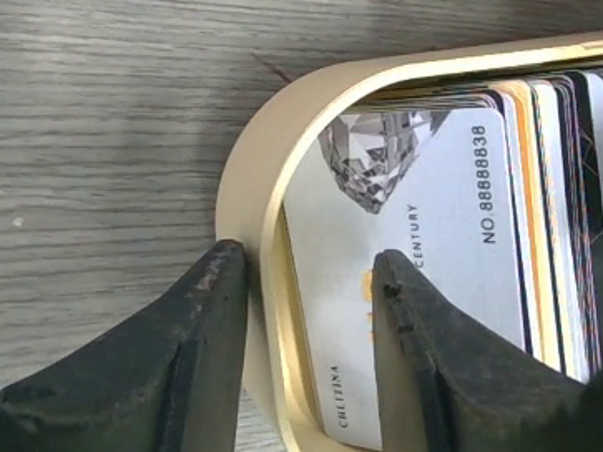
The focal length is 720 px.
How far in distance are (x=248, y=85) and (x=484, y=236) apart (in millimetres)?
67

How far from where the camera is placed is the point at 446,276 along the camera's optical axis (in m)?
0.16

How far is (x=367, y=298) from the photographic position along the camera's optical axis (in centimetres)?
16.6

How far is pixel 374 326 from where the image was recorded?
12.1 cm

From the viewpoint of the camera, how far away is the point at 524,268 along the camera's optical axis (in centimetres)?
15.6

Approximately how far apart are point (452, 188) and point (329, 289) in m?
0.04

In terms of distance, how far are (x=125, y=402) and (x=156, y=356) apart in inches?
0.77

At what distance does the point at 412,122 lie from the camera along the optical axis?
6.08 inches

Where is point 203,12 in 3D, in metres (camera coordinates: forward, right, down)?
(0.166, -0.023, -0.050)

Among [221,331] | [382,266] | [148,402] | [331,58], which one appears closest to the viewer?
[148,402]

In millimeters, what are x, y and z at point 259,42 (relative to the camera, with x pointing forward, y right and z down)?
(173, -10, -45)

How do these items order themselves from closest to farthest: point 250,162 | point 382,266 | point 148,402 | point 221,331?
point 148,402
point 221,331
point 382,266
point 250,162

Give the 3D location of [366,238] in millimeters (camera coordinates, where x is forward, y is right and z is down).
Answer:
(167, 15, 3)

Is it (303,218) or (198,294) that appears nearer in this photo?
(198,294)

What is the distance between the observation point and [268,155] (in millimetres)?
146

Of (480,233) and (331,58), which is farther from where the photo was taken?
(331,58)

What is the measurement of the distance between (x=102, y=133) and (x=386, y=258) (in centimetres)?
7.4

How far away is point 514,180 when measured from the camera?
0.495ft

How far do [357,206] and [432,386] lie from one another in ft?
0.31

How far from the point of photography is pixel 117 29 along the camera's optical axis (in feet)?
0.52

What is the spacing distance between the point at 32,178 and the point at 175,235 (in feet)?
0.12

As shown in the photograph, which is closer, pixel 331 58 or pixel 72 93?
pixel 72 93

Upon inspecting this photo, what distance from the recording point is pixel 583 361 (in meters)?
0.17
